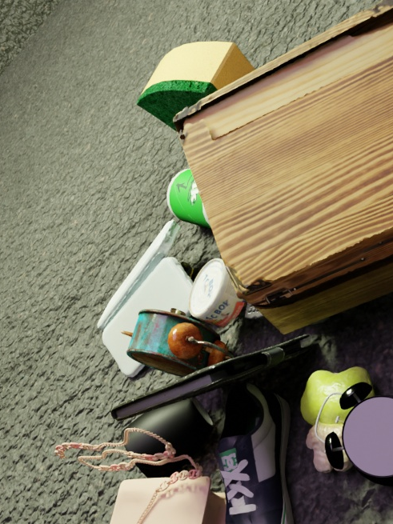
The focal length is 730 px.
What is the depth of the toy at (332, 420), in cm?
79.3
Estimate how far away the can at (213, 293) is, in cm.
97.5
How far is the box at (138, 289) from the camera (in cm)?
112.3
